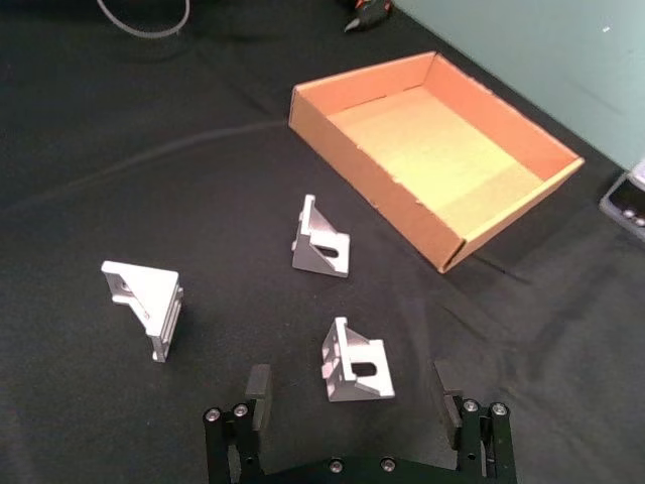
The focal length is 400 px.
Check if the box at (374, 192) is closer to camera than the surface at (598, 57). yes
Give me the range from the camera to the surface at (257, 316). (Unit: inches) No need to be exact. 10 inches
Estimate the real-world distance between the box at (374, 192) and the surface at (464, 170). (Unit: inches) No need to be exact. 5 inches
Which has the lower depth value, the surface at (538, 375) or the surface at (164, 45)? the surface at (538, 375)
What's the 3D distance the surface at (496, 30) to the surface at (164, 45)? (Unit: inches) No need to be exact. 26 inches
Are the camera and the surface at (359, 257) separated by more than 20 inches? no
